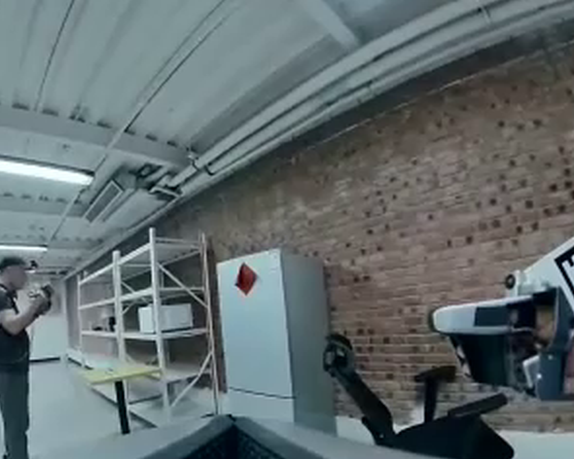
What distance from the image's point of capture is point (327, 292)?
2.099 meters

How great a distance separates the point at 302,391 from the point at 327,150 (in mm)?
1690

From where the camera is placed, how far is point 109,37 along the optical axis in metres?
1.505

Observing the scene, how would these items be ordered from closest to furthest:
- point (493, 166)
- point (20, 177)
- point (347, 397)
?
point (493, 166)
point (347, 397)
point (20, 177)

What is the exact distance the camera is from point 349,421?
1.815 m

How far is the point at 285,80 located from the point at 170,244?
1.735m

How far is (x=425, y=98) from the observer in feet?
6.086

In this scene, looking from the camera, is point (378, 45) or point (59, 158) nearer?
point (378, 45)

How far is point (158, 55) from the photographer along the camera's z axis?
69.50 inches

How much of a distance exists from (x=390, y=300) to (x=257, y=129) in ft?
5.074

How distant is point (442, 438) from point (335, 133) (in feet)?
6.715

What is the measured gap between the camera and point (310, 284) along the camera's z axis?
1.863 m

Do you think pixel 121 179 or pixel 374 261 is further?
pixel 121 179

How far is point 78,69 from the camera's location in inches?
64.21

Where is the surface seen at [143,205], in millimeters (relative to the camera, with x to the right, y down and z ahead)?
(-1816, -355, 3479)

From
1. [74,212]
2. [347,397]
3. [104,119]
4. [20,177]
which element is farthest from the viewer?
[74,212]

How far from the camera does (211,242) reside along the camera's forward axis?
295.4 cm

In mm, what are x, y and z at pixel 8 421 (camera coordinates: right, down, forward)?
(-1813, 1234, 1135)

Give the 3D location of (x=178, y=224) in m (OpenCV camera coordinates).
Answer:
(-1.294, -0.081, 3.368)

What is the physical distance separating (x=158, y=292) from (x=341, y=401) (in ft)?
5.629

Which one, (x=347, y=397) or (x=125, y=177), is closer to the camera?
(x=347, y=397)

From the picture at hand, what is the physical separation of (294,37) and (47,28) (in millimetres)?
1551

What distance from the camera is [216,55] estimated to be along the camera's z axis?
191.0 cm
